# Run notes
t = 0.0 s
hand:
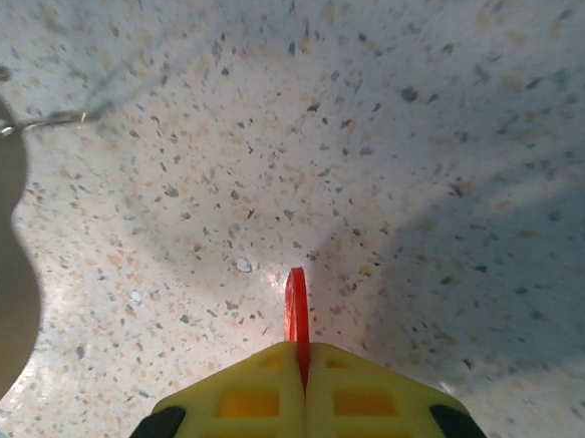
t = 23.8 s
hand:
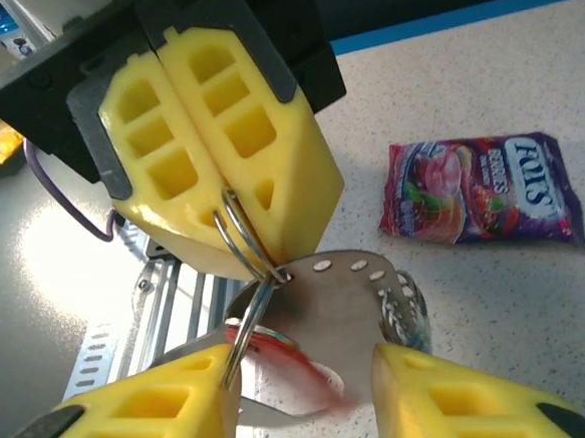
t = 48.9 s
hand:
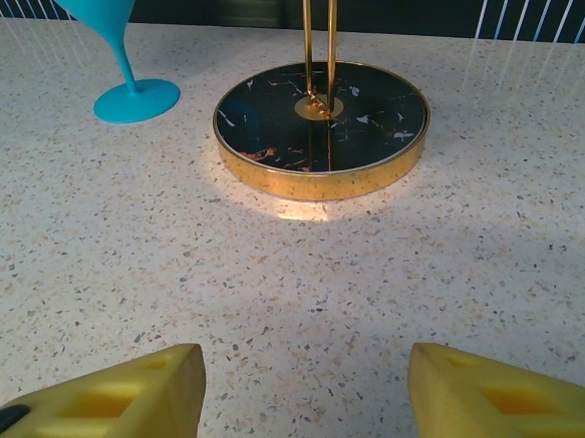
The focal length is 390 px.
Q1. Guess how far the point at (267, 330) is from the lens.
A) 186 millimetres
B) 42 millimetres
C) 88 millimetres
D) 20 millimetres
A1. A

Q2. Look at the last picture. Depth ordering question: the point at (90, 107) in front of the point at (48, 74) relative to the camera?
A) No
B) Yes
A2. B

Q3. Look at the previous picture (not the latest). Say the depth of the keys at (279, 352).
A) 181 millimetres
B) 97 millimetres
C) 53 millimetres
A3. B

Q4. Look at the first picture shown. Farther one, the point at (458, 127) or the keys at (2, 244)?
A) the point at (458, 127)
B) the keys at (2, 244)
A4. B

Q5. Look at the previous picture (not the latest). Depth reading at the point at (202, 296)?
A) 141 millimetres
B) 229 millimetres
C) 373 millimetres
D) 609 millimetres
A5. C

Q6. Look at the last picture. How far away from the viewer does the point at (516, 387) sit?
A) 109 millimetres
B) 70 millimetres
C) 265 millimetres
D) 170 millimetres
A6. B

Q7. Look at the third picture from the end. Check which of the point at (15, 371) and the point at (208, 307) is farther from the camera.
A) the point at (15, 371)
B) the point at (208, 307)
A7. A

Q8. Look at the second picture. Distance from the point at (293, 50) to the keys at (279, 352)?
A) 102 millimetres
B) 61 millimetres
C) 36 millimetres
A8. A

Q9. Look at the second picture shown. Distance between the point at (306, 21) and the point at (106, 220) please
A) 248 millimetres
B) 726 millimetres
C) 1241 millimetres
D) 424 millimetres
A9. D

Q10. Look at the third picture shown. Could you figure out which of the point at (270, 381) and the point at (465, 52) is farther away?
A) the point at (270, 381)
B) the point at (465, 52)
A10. B

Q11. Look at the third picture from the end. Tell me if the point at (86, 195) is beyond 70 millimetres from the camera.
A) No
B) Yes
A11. B

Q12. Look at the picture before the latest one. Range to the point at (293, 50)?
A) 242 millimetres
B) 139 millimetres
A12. B

